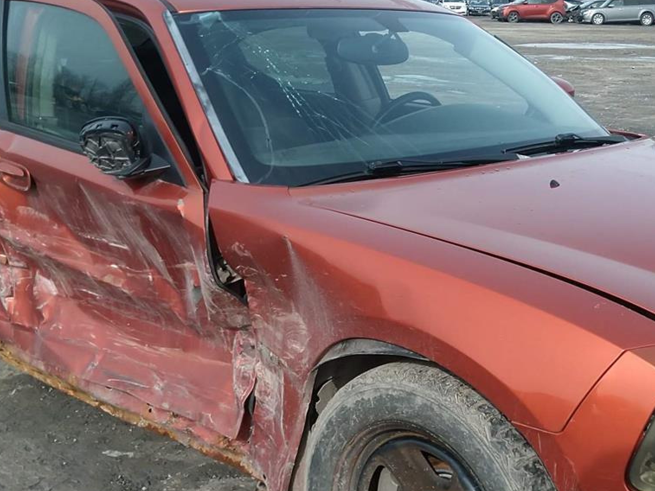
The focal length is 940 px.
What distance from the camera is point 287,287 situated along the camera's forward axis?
246 centimetres

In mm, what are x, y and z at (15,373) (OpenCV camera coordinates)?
(-1406, 588, 4405)

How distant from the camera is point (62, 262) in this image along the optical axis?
3.26 m

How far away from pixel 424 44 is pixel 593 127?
0.70m

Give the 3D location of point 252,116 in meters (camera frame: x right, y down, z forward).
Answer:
(-0.21, -0.38, 2.84)

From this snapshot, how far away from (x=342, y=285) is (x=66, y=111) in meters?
1.47

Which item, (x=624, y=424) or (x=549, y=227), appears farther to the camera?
(x=549, y=227)

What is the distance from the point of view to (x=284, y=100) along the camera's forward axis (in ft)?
9.60

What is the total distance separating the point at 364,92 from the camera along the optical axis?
3.12 m

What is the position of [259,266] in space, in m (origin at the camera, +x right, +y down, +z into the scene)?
(-0.18, 0.06, 2.53)

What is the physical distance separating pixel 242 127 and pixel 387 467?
1.09m

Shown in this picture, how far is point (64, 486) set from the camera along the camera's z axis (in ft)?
11.0

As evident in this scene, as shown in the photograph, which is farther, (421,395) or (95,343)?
(95,343)

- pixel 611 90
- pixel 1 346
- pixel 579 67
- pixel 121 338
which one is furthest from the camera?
pixel 579 67

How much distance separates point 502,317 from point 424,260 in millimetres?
268

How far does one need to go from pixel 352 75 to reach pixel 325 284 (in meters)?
1.08

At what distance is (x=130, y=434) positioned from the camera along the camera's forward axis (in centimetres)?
376

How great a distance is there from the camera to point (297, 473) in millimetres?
2597

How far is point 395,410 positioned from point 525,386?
398 millimetres

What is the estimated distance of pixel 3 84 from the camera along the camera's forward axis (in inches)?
142

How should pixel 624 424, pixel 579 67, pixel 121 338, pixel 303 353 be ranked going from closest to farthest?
pixel 624 424 → pixel 303 353 → pixel 121 338 → pixel 579 67

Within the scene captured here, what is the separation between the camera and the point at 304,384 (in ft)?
8.12
